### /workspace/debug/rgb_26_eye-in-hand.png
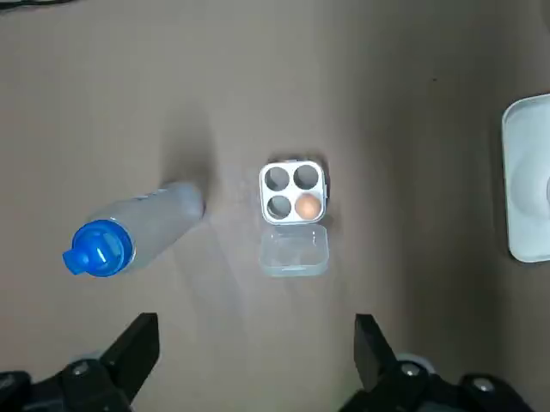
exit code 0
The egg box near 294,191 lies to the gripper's right.
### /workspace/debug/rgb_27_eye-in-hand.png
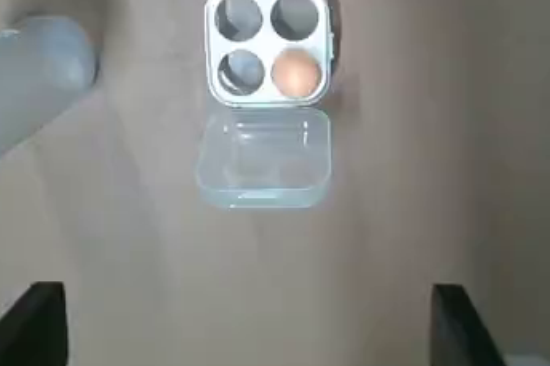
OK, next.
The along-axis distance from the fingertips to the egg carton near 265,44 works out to 14.9in.
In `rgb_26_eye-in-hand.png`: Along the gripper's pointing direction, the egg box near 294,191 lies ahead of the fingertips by 15.6in.
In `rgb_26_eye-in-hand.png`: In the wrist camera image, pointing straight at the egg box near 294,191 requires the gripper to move up.
